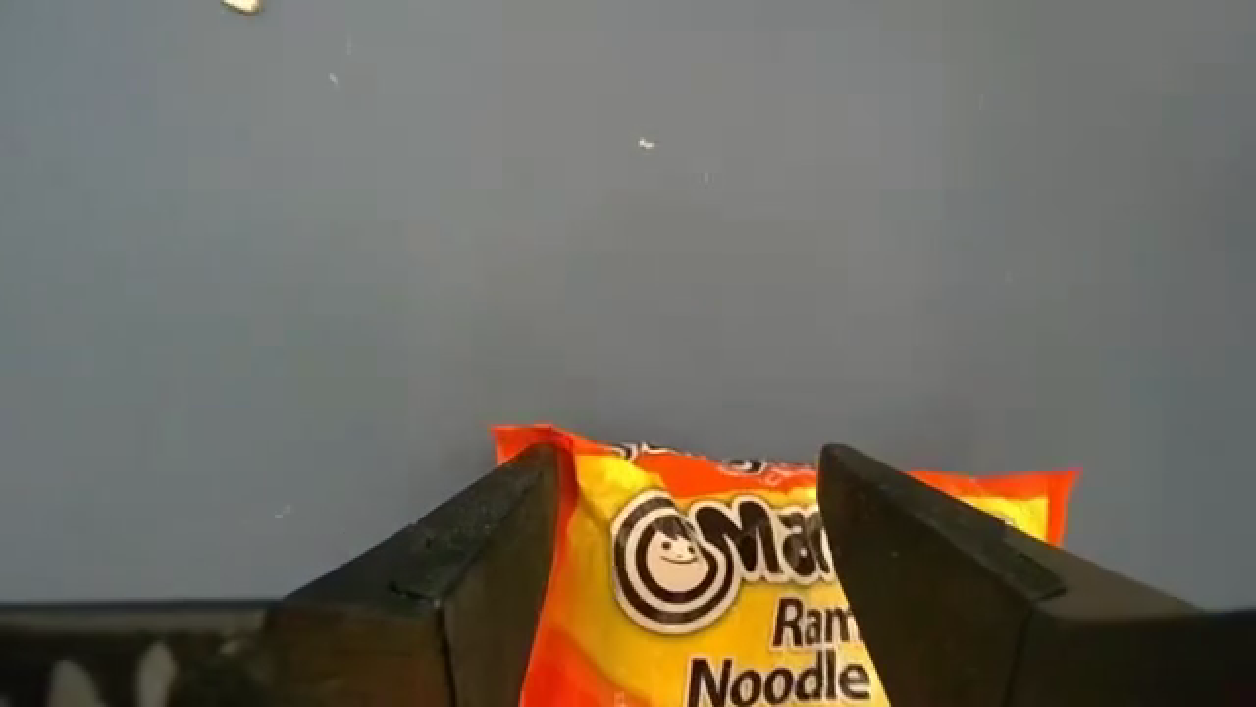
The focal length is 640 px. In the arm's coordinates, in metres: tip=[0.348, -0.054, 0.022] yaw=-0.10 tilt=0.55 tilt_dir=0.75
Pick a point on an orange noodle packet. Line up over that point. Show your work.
Orange noodle packet: at (756, 578)
Where the gripper would land: (692, 470)
Error right in the image ≈ 0.009 m
Error up in the image ≈ -0.018 m
Image right, in the arm's axes = (cos(yaw), sin(yaw)) = (cos(-0.10), sin(-0.10)) = (0.995, -0.100)
Image up, in the arm's axes = (-sin(yaw), cos(yaw)) = (0.100, 0.995)
Move = error right × image right + error up × image up = 0.009 × (0.995, -0.100) + (-0.018) × (0.100, 0.995) = (0.007, -0.019) m
Goal = tip + move = (0.348, -0.054) + (0.007, -0.019) = (0.355, -0.073) m
Length of the move = √(0.007² + (-0.019)²) = 0.02025 m
Lined up to begin with (within 0.02 m)? 0.02025 ≥ 0.02, so no
